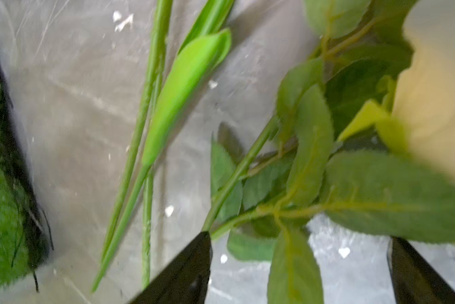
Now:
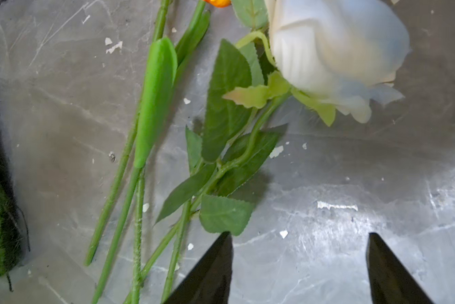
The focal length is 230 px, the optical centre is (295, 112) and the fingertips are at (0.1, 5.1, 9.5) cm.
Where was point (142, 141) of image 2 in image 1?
[162, 135]
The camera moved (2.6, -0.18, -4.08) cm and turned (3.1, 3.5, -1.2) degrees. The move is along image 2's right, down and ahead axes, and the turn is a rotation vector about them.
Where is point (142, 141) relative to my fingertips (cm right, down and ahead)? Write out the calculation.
Match in image 1: (162, 135)
Lens distortion: small
Without the rotation = (162, 135) rotated by (-3.1, -3.5, 1.2) degrees = (141, 146)
Disparity in y = 146 - 141 = 5 px, too small to triangulate
Depth by eye ≈ 16.9 cm
Right of the camera = (x - centre x) * depth / focal length = (142 - 295) * 16.9 / 230 = -11.2 cm
Down from the camera = (y - centre y) * depth / focal length = (141 - 112) * 16.9 / 230 = 2.1 cm
Offset = (right, down, depth) - fingertips = (-11.2, 2.1, 16.9) - (0.1, 5.1, 9.5) = (-11.3, -3.0, 7.4) cm
Would closing now pinch that exact spot? no
